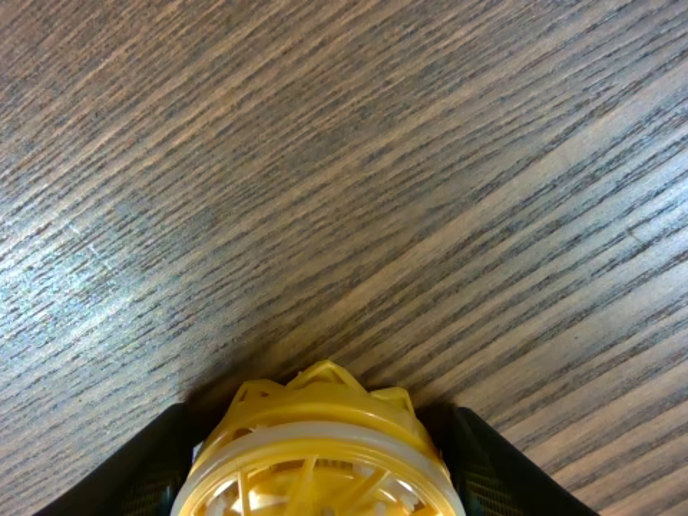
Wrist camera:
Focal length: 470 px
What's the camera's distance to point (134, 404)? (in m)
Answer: 0.10m
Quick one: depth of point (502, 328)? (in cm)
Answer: 9cm
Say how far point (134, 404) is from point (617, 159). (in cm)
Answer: 10cm
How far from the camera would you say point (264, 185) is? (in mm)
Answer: 83mm
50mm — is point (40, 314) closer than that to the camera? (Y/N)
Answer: N
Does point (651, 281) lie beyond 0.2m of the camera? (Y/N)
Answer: N
